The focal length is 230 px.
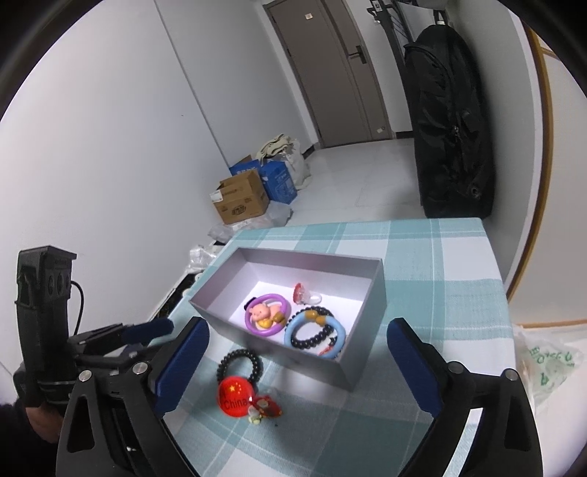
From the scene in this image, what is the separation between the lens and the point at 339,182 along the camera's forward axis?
5.060 feet

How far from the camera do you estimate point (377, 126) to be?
6.597 ft

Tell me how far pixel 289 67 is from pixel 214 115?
132.1cm

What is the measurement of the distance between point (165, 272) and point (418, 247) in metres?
1.124

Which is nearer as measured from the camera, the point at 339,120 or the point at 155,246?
the point at 155,246

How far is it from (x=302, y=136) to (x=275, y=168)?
115.3 cm

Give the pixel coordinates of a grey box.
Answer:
(361,289)

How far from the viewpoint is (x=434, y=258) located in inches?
9.16

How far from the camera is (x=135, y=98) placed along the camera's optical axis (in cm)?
70.5

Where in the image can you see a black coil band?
(235,355)

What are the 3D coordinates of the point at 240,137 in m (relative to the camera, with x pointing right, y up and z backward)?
(-0.419, 0.839, -1.429)

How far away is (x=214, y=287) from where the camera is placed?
254 mm

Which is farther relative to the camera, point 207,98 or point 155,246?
point 207,98

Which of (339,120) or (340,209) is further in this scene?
(339,120)

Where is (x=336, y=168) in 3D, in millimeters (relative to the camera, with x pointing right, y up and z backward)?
(312, 715, -1773)

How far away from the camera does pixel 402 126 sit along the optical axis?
189.1 cm

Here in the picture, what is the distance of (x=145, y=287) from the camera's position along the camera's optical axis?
2.983 ft

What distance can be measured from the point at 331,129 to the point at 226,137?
140.5cm

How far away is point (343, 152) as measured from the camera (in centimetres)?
209.4
